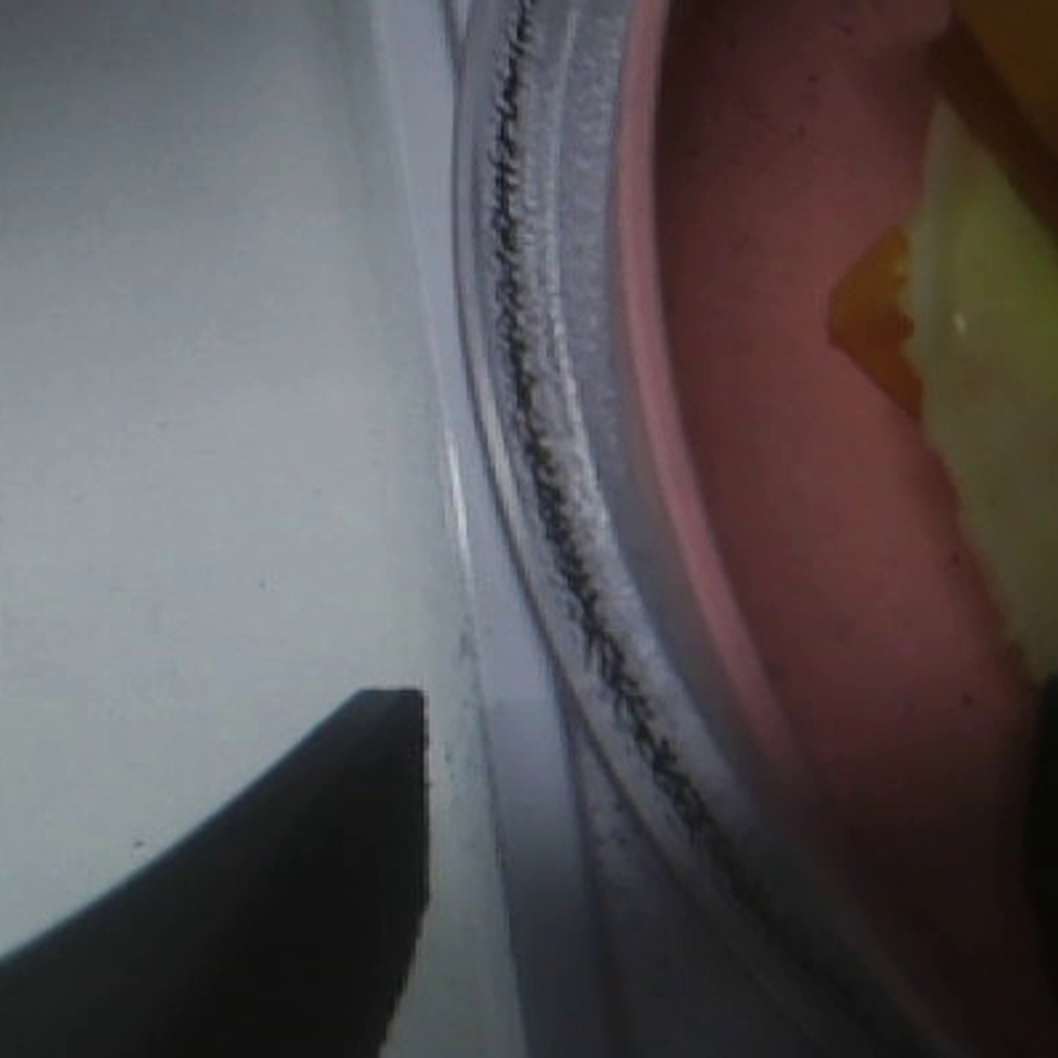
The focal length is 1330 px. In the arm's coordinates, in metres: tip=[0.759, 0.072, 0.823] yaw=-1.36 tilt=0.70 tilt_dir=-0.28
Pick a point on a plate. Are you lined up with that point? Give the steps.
Plate: at (782, 379)
Where the gripper would land if it went straight down: (680, 783)
Error right in the image ≈ 0.012 m
Error up in the image ≈ 0.043 m
Image right, in the arm's axes = (cos(yaw), sin(yaw)) = (cos(-1.36), sin(-1.36)) = (0.209, -0.978)
Image up, in the arm's axes = (-sin(yaw), cos(yaw)) = (0.978, 0.209)
Move = error right × image right + error up × image up = 0.012 × (0.209, -0.978) + 0.043 × (0.978, 0.209) = (0.045, -0.003) m
New position = tip + move = (0.759, 0.072) + (0.045, -0.003) = (0.804, 0.069) m
Length of the move = √(0.045² + (-0.003)²) = 0.045 m
Lined up (within 0.02 m)? 0.045 ≥ 0.02, so no
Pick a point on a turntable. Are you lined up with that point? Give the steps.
Turntable: at (558, 513)
Where the gripper would land if it went straight down: (680, 783)
Error right in the image ≈ -0.012 m
Error up in the image ≈ 0.027 m
Image right, in the arm's axes = (cos(yaw), sin(yaw)) = (cos(-1.36), sin(-1.36)) = (0.209, -0.978)
Image up, in the arm's axes = (-sin(yaw), cos(yaw)) = (0.978, 0.209)
Move = error right × image right + error up × image up = -0.012 × (0.209, -0.978) + 0.027 × (0.978, 0.209) = (0.024, 0.017) m
New position = tip + move = (0.759, 0.072) + (0.024, 0.017) = (0.783, 0.089) m
Length of the move = √(0.024² + 0.017²) = 0.029 m
Lined up (within 0.02 m)? 0.029 ≥ 0.02, so no
